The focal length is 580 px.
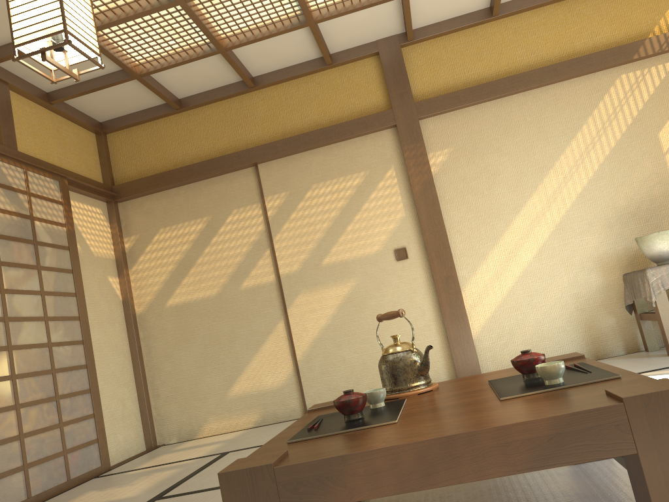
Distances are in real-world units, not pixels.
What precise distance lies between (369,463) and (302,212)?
3.90 meters

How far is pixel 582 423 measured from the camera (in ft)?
3.82

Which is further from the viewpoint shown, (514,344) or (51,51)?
(514,344)

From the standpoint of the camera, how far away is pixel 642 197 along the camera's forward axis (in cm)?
454

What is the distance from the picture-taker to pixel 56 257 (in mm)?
4251

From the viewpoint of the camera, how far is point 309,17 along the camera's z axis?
426 centimetres

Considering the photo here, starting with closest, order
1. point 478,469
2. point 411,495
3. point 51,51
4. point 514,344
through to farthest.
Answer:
point 478,469 → point 411,495 → point 51,51 → point 514,344

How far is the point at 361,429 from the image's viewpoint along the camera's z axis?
1507 millimetres

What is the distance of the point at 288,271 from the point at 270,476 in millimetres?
3763

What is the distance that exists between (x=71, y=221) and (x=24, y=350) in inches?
46.9

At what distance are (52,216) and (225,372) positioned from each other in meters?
1.90

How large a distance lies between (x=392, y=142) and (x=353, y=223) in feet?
2.55

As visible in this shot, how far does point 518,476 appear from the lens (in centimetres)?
196

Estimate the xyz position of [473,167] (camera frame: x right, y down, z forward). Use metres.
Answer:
(1.16, -0.70, 4.81)

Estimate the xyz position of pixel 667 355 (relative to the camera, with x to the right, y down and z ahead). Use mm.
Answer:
(2219, 699, 3862)

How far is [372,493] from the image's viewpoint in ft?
4.02

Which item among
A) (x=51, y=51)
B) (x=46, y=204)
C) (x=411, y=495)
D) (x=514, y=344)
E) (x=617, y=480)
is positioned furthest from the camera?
(x=514, y=344)

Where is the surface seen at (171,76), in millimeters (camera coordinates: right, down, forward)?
(-1365, -1464, 4853)

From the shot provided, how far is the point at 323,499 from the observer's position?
1.24m

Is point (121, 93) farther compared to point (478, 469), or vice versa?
point (121, 93)

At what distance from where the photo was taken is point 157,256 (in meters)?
5.27

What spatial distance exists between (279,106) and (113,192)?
1.72 m
